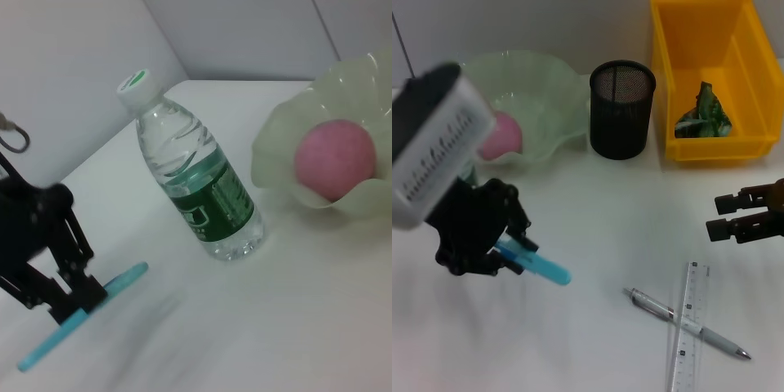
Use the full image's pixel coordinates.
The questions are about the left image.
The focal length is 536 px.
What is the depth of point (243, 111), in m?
0.70
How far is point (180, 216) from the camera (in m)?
0.58
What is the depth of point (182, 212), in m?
0.45
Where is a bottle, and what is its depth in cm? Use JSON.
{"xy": [200, 190], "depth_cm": 43.1}
